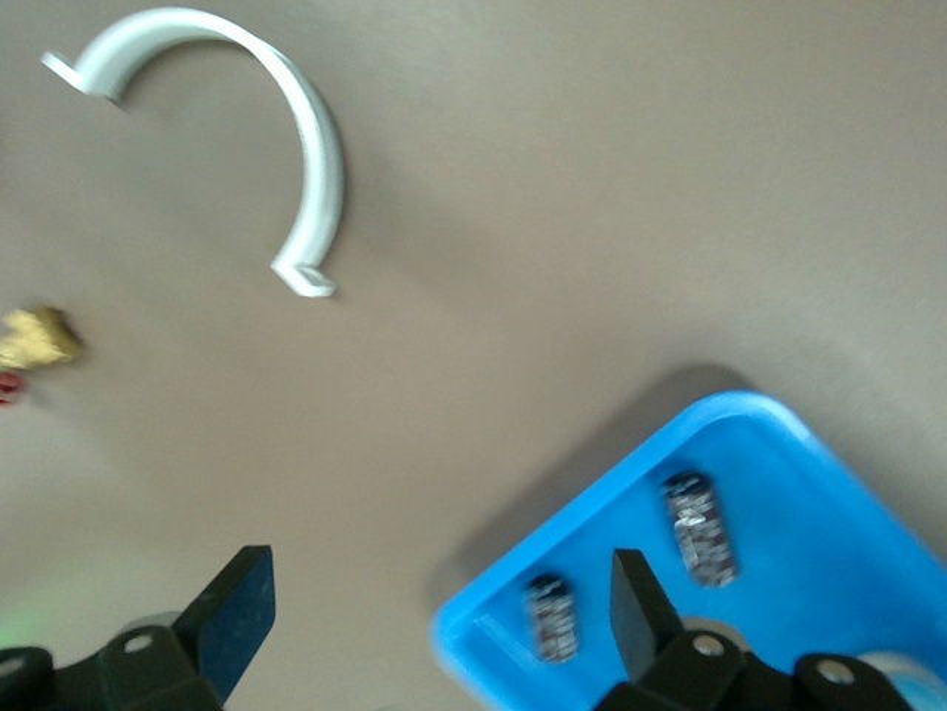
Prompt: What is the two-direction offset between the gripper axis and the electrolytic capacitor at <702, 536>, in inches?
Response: 5.3 in right and 1.9 in down.

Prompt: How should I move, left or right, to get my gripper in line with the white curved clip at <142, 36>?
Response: Left.

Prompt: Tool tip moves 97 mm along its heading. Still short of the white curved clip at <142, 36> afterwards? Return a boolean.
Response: True

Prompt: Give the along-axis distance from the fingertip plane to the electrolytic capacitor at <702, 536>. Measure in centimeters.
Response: 14.9 cm.

